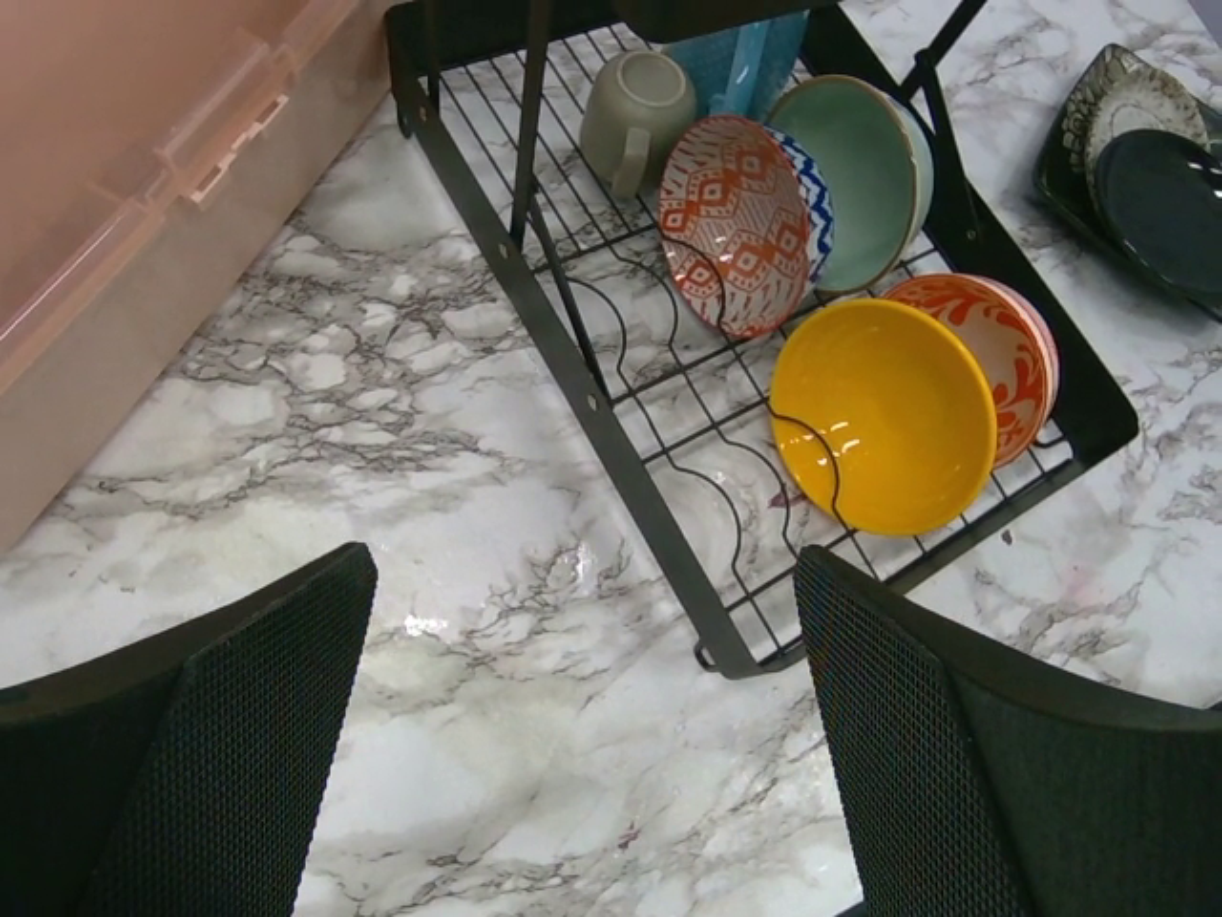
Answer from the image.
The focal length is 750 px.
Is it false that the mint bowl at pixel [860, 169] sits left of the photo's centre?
yes
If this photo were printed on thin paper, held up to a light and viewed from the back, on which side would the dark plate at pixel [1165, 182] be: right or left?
left
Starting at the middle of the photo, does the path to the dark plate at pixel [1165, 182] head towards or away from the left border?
away from
